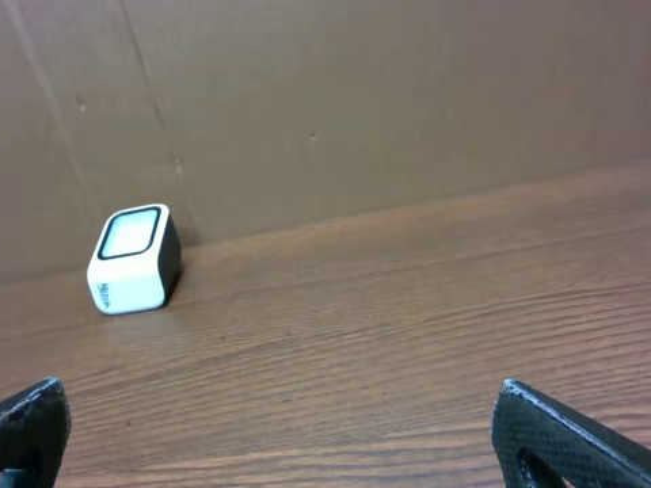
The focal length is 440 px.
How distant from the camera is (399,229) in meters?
0.571

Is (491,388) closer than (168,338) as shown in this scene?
Yes

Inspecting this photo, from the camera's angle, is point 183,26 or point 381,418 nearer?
point 381,418

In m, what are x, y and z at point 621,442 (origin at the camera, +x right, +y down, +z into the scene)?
(0.044, 0.030, 0.071)

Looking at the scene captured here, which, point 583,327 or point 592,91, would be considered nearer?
point 583,327

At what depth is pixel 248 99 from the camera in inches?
22.41

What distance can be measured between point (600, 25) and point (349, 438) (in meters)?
0.563

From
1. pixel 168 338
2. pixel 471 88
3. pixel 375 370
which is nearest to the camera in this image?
pixel 375 370

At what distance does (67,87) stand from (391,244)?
470mm

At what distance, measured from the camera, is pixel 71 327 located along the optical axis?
0.497 metres

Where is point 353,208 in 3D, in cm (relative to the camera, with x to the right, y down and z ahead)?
(3.8, -5.2, 64.1)

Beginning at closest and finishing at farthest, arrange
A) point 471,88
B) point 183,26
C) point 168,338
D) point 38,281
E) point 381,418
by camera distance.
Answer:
point 381,418
point 168,338
point 183,26
point 471,88
point 38,281

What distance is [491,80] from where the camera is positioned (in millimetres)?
579

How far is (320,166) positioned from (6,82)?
437 mm

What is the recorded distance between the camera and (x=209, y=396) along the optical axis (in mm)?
361

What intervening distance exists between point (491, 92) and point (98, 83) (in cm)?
51.2

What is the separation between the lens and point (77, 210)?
0.619m

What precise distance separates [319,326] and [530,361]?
17.7cm

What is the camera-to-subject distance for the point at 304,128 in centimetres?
58.9

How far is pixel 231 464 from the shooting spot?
299mm

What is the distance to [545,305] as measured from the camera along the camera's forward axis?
398 millimetres

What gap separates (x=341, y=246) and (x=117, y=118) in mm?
347

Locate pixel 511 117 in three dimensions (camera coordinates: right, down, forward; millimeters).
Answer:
(242, -166, 601)

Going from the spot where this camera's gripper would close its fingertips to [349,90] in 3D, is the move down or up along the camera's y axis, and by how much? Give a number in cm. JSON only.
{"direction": "up", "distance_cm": 23.3}

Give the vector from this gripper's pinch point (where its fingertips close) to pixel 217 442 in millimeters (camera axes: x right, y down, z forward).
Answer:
(-69, 112, 223)

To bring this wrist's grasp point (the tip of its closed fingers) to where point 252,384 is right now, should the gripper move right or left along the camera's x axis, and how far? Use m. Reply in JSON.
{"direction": "left", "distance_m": 0.051}

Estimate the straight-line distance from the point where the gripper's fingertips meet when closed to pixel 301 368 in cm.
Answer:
28.9
